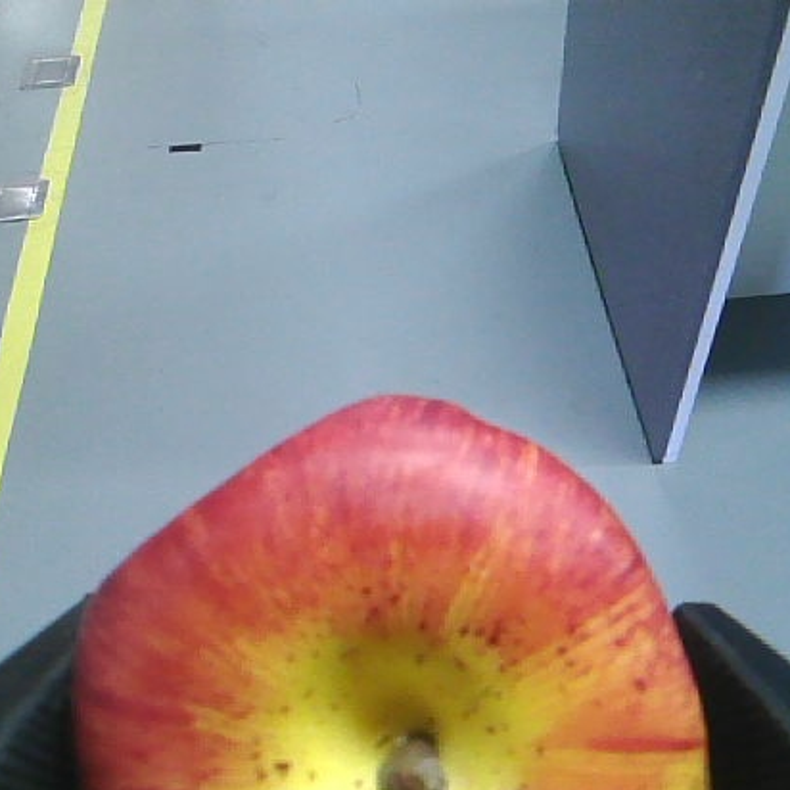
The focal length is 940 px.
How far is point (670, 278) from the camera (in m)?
1.208
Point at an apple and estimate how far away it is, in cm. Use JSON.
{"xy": [384, 685], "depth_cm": 10.2}
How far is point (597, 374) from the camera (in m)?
1.448
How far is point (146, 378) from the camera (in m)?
1.498
